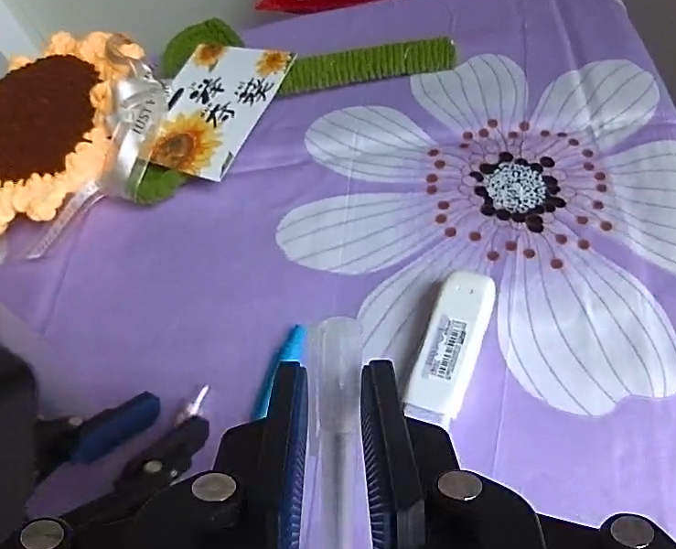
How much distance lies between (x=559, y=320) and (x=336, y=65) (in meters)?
0.222

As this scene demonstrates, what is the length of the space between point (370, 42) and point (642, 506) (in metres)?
0.346

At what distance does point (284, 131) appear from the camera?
363 mm

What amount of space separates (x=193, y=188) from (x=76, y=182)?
0.091 meters

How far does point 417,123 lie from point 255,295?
142mm

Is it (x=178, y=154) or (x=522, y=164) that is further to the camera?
(x=178, y=154)

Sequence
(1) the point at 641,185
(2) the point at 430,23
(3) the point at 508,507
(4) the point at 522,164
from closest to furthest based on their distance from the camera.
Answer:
(3) the point at 508,507 → (1) the point at 641,185 → (4) the point at 522,164 → (2) the point at 430,23

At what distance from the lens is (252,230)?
0.326 metres

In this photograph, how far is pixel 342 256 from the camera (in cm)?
29.8

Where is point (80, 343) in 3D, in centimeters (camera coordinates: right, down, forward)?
(-15.7, 4.4, 31.8)

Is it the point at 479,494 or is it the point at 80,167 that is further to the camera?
the point at 80,167

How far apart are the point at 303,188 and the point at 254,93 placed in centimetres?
7.9

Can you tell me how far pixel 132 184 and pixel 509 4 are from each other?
0.982 feet

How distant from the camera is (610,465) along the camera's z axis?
203mm

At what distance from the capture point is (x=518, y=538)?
6.8cm

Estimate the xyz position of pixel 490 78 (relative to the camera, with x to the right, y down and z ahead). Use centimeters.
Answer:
(9.9, -12.5, 33.8)

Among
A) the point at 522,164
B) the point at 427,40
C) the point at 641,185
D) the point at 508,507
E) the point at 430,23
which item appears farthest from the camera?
the point at 430,23

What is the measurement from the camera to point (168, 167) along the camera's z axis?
0.346 m

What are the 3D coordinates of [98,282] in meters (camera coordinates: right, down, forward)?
(-0.154, 0.007, 0.340)

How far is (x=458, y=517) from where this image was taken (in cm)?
7.5

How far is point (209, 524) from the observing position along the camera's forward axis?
0.073 m

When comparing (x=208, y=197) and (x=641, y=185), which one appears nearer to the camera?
(x=641, y=185)

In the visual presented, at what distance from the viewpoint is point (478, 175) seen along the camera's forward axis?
0.300m
